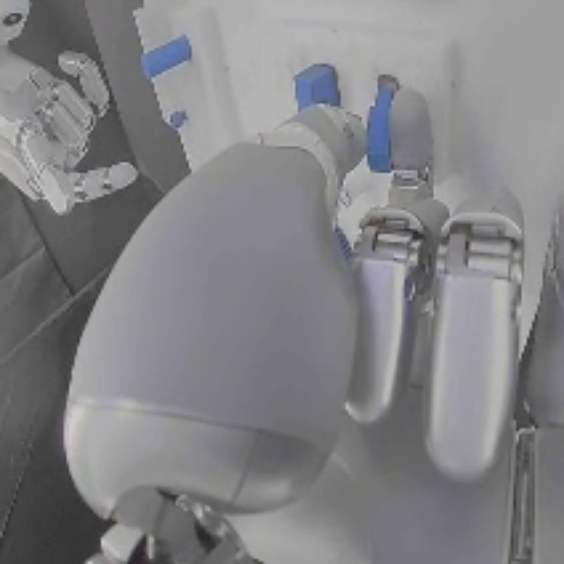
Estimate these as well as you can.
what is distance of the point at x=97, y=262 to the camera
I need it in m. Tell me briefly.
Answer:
The depth of the point at x=97, y=262 is 1.219 m.
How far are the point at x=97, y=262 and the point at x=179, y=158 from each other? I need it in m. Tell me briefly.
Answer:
The straight-line distance between the point at x=97, y=262 and the point at x=179, y=158 is 0.936 m.
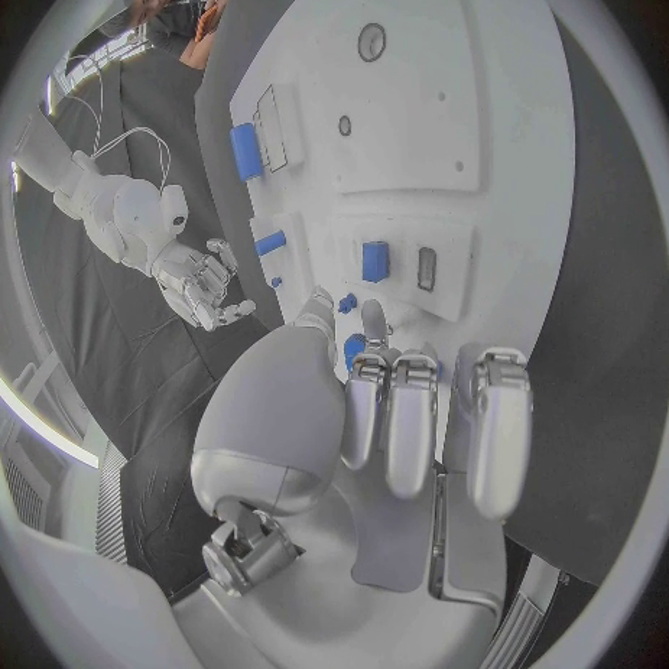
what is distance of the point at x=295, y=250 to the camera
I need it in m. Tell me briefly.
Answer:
The depth of the point at x=295, y=250 is 0.223 m.
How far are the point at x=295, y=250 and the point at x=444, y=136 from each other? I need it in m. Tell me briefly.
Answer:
The straight-line distance between the point at x=295, y=250 and the point at x=444, y=136 is 0.183 m.
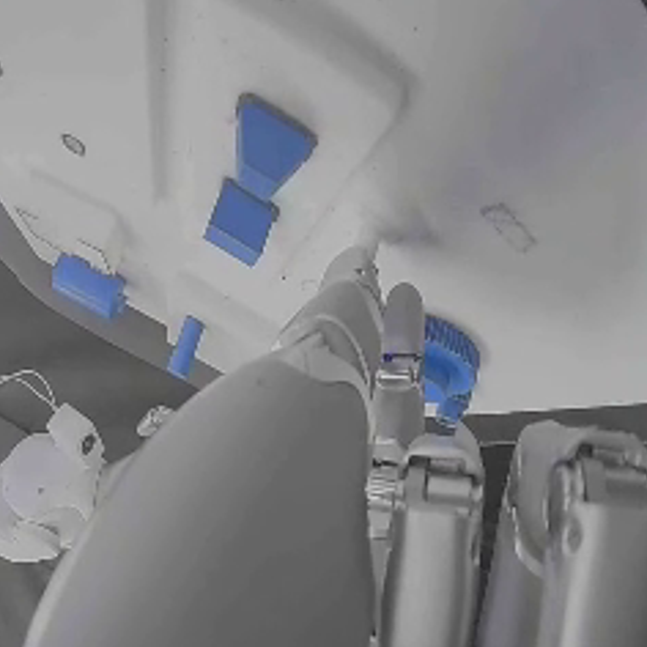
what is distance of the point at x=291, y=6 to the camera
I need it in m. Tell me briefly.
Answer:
The depth of the point at x=291, y=6 is 0.081 m.
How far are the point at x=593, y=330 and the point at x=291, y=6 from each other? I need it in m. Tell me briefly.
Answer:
The straight-line distance between the point at x=593, y=330 and the point at x=291, y=6 is 0.140 m.
